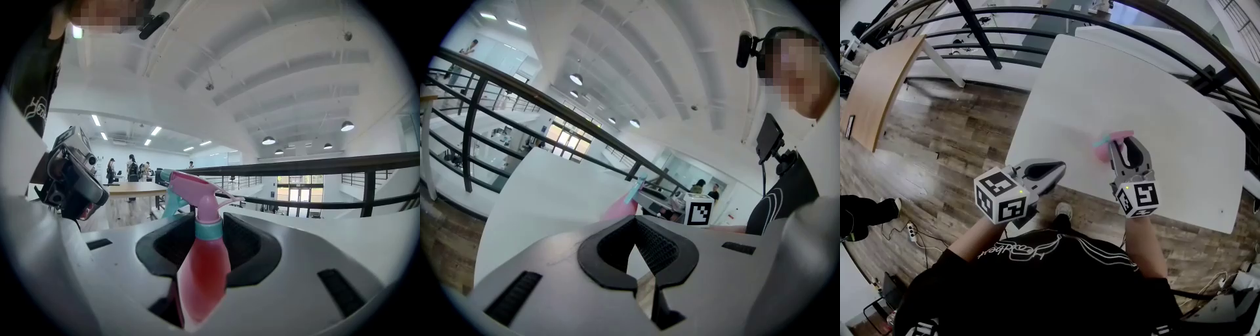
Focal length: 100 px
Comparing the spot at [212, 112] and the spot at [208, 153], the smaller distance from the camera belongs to the spot at [212, 112].
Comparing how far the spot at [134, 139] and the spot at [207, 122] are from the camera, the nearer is the spot at [207, 122].
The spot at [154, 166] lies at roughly 23.5 feet from the camera.
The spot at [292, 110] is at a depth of 11.1 feet.
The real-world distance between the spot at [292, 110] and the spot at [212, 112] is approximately 12.2 feet.
